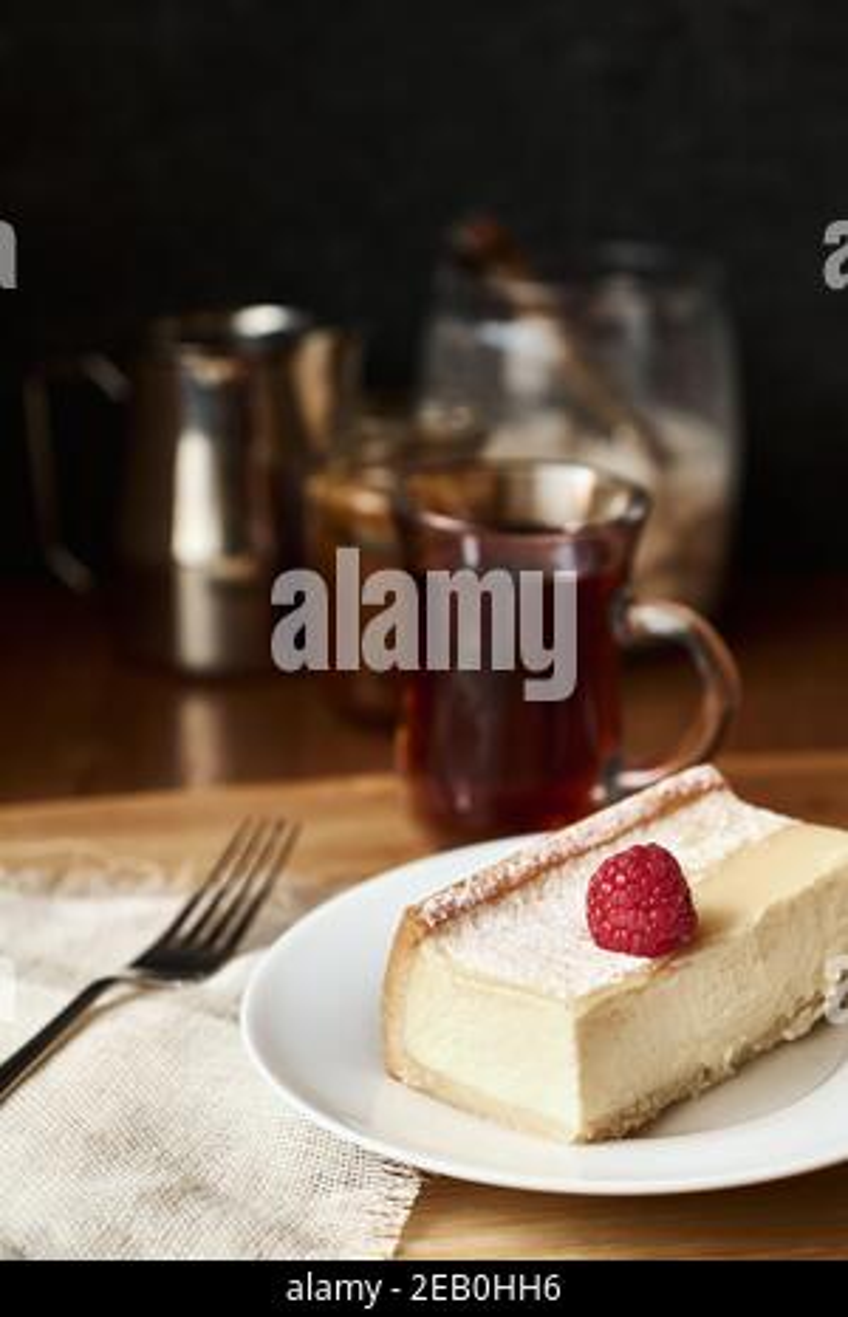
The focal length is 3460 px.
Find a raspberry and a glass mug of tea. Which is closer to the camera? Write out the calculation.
Raspberry: at (640, 902), depth ≈ 74.5 cm
Glass mug of tea: at (490, 705), depth ≈ 87.5 cm
Depths: 74.5 < 87.5
Closer: raspberry
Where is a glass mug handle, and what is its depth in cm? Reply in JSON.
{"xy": [708, 671], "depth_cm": 89.6}
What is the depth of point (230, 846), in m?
0.893
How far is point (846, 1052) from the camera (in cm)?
77.2
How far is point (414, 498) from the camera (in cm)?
89.8
